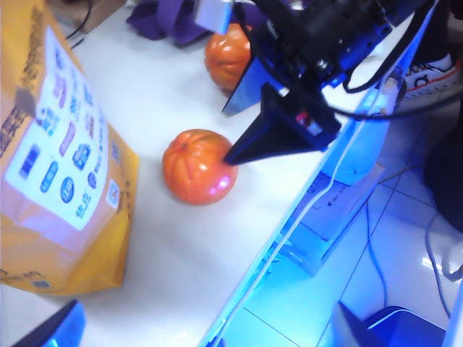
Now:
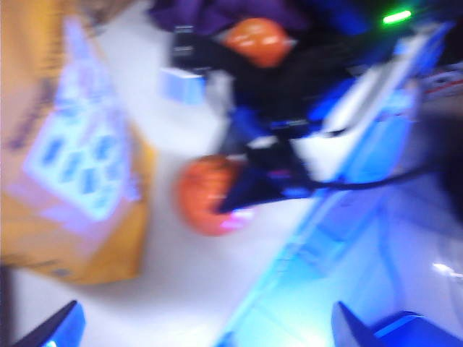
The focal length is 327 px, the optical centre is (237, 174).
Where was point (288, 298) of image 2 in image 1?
[278, 299]
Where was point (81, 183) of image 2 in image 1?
[60, 191]
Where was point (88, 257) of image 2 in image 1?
[71, 266]
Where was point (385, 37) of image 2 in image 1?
moved
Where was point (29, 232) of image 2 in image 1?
[9, 242]
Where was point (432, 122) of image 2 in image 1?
[412, 120]
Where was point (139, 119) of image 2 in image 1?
[121, 127]
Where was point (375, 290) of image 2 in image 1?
[364, 287]
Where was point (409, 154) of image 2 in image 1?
[391, 152]
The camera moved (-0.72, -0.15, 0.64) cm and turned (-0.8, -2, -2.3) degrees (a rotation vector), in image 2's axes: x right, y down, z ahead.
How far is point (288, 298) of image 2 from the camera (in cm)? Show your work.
In image 1: (278, 299)
Lens distortion: small
Corrected for the turn = (278, 299) rotated by (0.8, 2, 2.3) degrees = (284, 296)
Parallax in x = 284 − 288 = -4 px, too small to triangulate
Depth by eye ≈ 101.2 cm
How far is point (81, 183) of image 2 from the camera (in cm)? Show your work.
In image 1: (60, 191)
Lens distortion: small
Corrected for the turn = (60, 191) rotated by (0.8, 2, 2.3) degrees = (74, 179)
Parallax in x = 74 − 81 = -7 px, too small to triangulate
Depth by eye ≈ 20.5 cm
